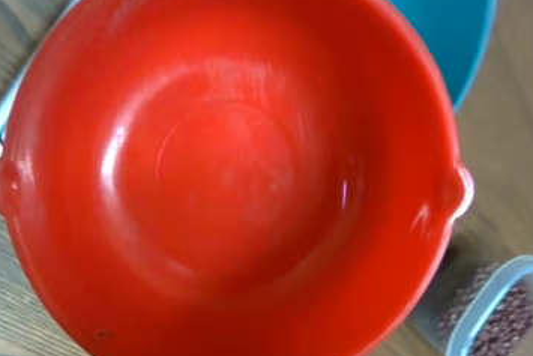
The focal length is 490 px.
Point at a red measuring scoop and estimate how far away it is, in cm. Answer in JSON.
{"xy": [228, 182], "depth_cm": 9.5}
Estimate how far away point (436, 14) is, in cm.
24.7
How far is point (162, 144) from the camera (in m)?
0.092
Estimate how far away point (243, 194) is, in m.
0.095
